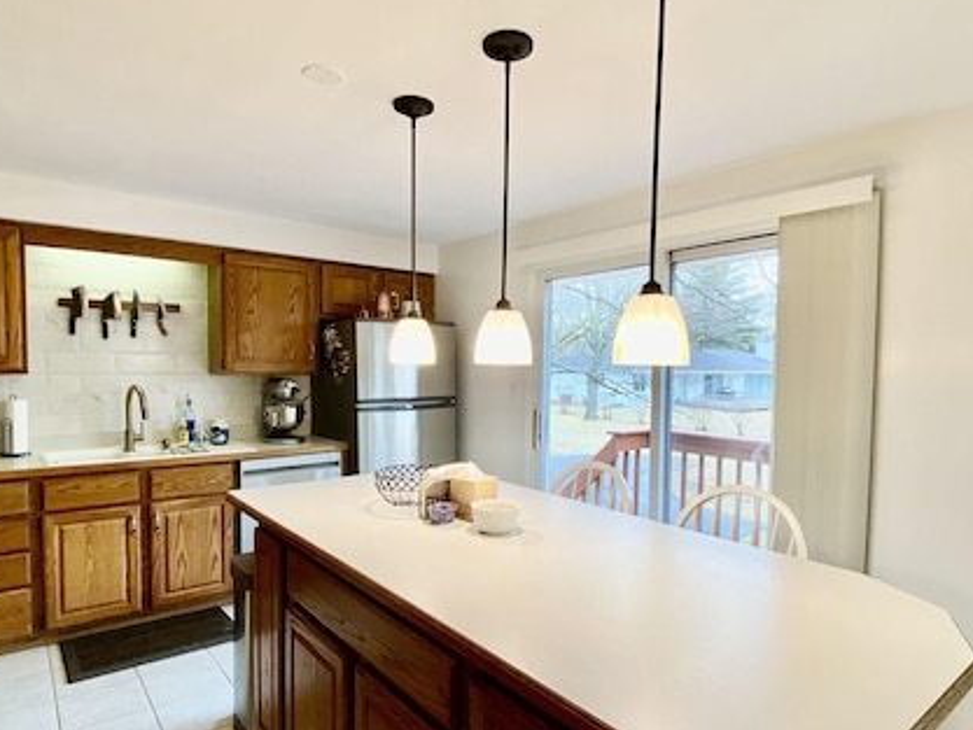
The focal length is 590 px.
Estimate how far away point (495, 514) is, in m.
1.726
